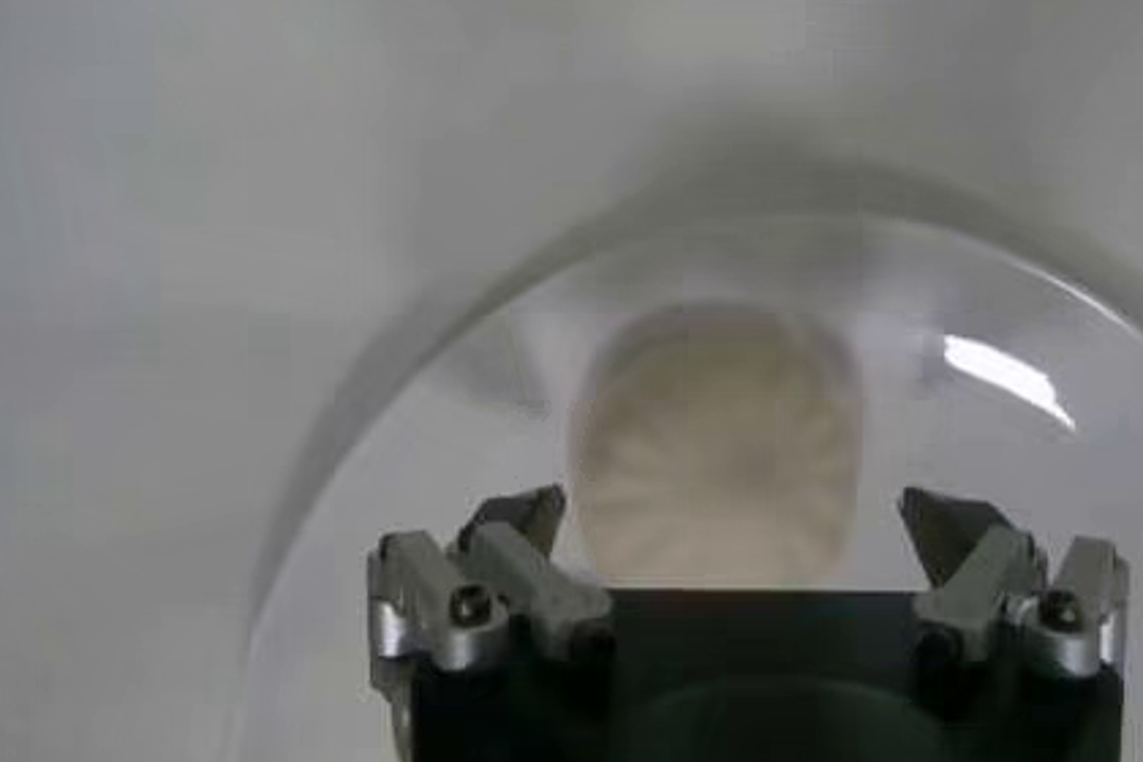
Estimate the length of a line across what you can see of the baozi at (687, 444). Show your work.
Actual span ≈ 8.6 cm
Opposite edges: (570, 444), (858, 444)
Span in pixels = 858 - 570 = 288 px
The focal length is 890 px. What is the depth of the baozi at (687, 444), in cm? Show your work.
Depth = focal length * actual span / span in pixels = 890 * 8.6 / 288 = 26.6 cm
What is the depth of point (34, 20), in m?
0.265
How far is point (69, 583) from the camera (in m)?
0.253
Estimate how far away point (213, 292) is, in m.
0.263
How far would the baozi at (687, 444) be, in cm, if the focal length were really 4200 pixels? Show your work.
Depth = focal length * actual span / span in pixels = 4200 * 8.6 / 288 = 125.4 cm
